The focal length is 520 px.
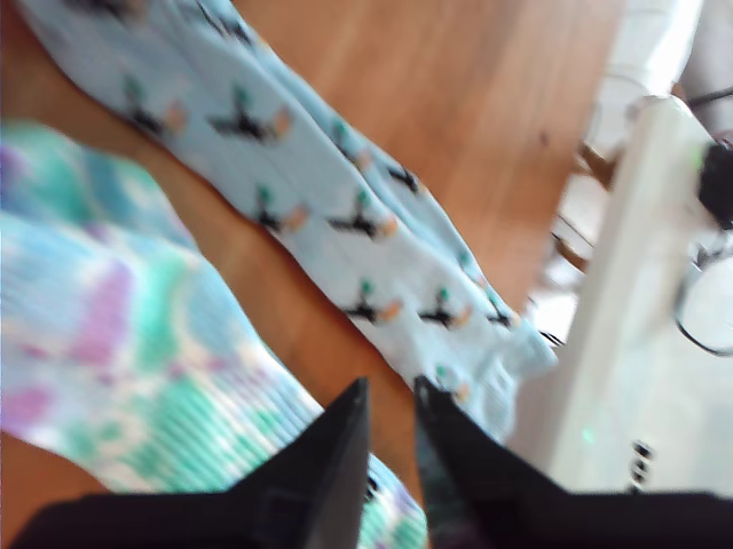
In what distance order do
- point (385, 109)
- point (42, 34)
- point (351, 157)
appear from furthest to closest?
point (385, 109)
point (351, 157)
point (42, 34)

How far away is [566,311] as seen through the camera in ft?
1.141

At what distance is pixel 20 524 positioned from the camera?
18.5cm

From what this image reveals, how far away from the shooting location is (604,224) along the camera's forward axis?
0.368 m

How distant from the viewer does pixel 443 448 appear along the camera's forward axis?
93 mm

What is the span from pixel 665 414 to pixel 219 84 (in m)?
0.354

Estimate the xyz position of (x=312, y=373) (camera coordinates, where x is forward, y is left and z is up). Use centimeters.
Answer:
(24.7, 3.0, -4.4)

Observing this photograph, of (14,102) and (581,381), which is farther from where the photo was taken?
(581,381)

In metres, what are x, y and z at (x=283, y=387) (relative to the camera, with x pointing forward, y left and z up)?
(0.222, 0.039, -0.046)

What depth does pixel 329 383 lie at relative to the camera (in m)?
0.251

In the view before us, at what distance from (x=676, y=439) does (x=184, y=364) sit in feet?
1.127

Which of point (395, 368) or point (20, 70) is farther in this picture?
point (395, 368)

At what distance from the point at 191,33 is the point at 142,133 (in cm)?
4.9

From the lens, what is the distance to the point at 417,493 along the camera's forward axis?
0.274 metres

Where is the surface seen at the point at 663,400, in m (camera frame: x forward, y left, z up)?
(0.365, -0.202, -0.084)

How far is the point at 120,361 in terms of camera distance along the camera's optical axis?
17.6 centimetres

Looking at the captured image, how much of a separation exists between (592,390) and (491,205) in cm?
13.6

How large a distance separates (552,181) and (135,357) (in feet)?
0.899

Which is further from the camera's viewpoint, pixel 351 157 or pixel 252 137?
pixel 351 157

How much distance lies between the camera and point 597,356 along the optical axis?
0.338m

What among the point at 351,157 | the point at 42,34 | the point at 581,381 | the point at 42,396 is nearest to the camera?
the point at 42,396

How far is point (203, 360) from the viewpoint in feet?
0.637

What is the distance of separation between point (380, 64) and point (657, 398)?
0.946ft
